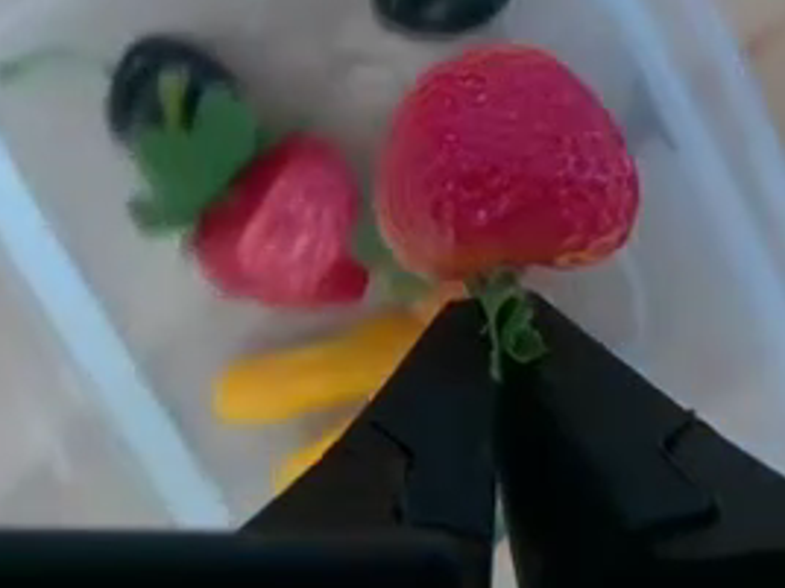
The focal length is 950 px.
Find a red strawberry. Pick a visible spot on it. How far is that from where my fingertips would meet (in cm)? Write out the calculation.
Where the fingertips would meet: at (465, 341), depth ≈ 11.0 cm
Red strawberry: at (285, 220), depth ≈ 15.7 cm
Forward = object depth - fingertip depth = 15.7 - 11.0 = 4.7 cm
Right of the fingertips ≈ -2.5 cm
Down from the fingertips ≈ -1.2 cm
Straight-line distance = √(forward² + right² + down²) = √(4.7² + (-2.5)² + (-1.2)²) = 5.5 cm
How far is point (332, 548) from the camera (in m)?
0.04
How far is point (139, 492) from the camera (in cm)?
20.7
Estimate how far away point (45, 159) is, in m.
0.20
